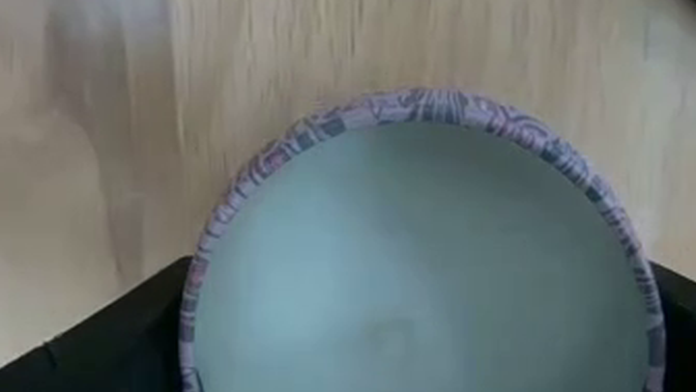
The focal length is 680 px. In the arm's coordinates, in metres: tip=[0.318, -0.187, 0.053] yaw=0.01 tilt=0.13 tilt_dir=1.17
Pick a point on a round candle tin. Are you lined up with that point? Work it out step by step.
Round candle tin: at (421, 316)
Where the gripper would land: (423, 295)
Offset right in the image ≈ -0.003 m
Offset up in the image ≈ 0.004 m
Image right, in the arm's axes = (cos(yaw), sin(yaw)) = (cos(0.01), sin(0.01)) = (1.000, 0.010)
Image up, in the arm's axes = (-sin(yaw), cos(yaw)) = (-0.010, 1.000)
Move = offset right × image right + offset up × image up = -0.003 × (1.000, 0.010) + 0.004 × (-0.010, 1.000) = (-0.003, 0.004) m
New position = tip + move = (0.318, -0.187) + (-0.003, 0.004) = (0.315, -0.183) m
Distance to move = √((-0.003)² + 0.004²) = 0.005 m
Lined up (within 0.02 m)? 0.005 < 0.02, so yes
